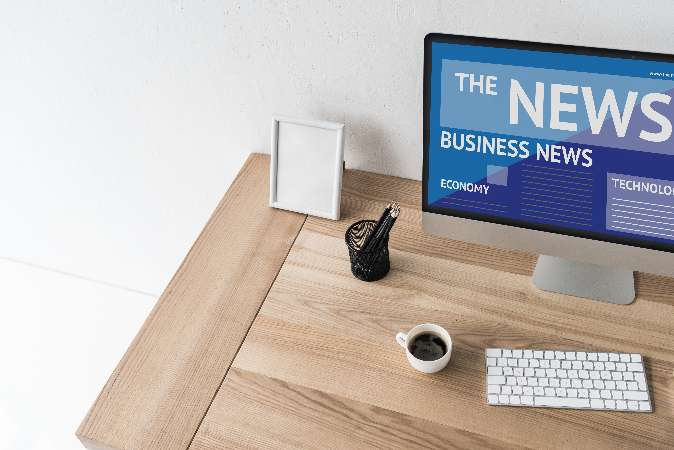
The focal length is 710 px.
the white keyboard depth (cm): 120
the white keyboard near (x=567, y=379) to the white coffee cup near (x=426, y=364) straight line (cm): 24
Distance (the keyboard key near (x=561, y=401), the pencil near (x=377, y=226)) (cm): 45
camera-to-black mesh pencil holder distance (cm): 134
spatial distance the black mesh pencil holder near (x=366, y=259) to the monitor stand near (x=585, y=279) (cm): 41
